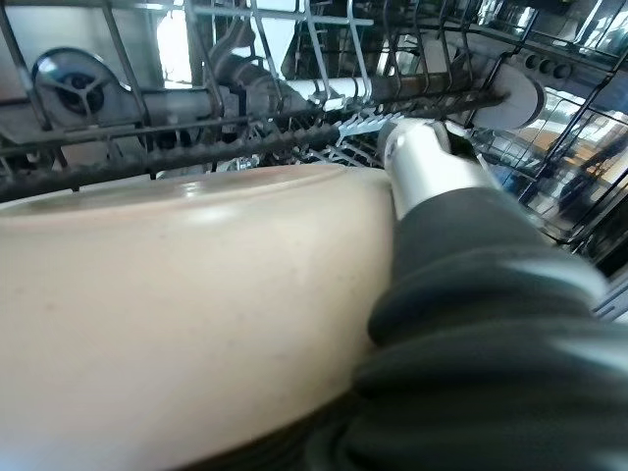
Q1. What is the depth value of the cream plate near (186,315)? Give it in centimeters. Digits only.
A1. 6.2

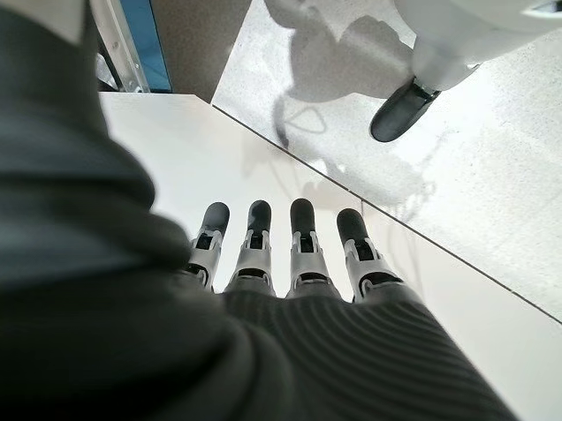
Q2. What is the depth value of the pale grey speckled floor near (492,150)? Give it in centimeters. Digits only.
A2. 53.6

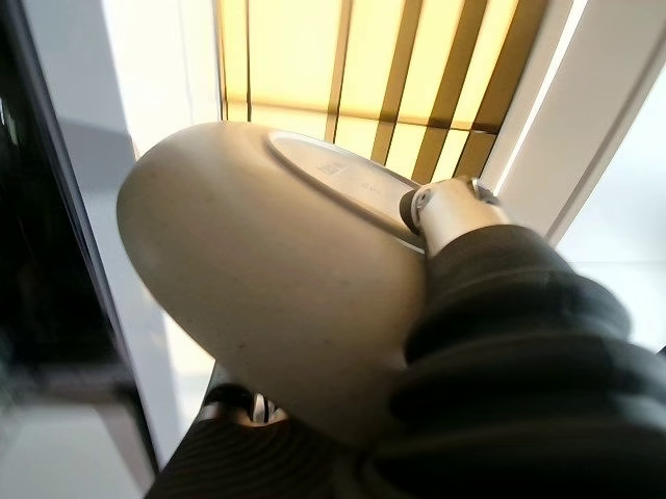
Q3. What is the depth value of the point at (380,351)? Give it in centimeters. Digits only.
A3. 7.2

